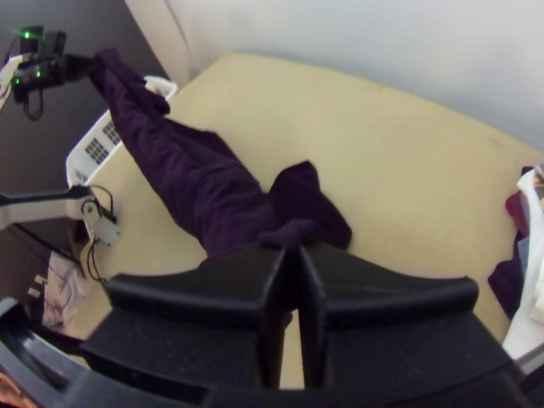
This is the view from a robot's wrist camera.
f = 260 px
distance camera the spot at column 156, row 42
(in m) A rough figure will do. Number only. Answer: 1.26
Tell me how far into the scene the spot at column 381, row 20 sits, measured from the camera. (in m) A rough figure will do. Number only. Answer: 0.42
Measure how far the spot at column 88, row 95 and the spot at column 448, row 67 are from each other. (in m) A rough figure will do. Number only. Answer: 1.63
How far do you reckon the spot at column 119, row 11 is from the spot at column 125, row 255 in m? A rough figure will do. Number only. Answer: 1.51
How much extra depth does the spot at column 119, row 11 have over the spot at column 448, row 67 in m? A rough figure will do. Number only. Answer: 0.66
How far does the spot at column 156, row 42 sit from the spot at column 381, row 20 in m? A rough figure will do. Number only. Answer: 1.41
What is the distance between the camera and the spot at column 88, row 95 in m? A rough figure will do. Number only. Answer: 1.11
